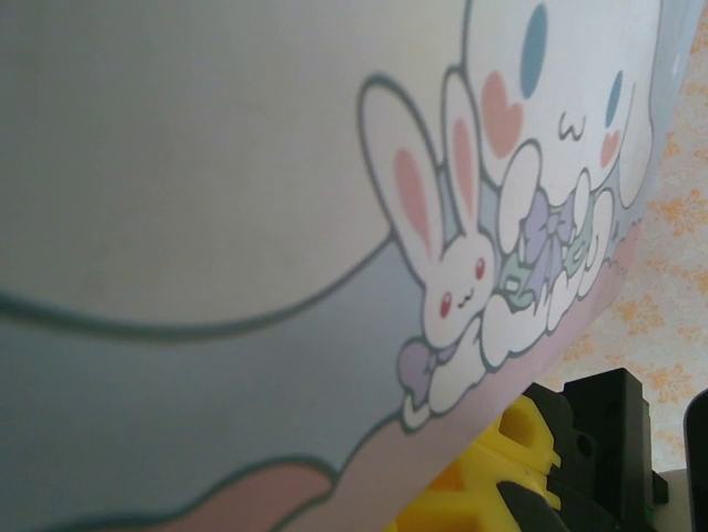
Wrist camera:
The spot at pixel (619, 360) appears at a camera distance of 58.8 cm.
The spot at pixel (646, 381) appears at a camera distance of 57.2 cm.
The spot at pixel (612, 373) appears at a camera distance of 14.4 cm.
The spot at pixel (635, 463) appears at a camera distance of 12.9 cm.
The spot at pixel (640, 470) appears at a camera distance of 13.0 cm.
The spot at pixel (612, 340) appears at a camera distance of 59.3 cm.
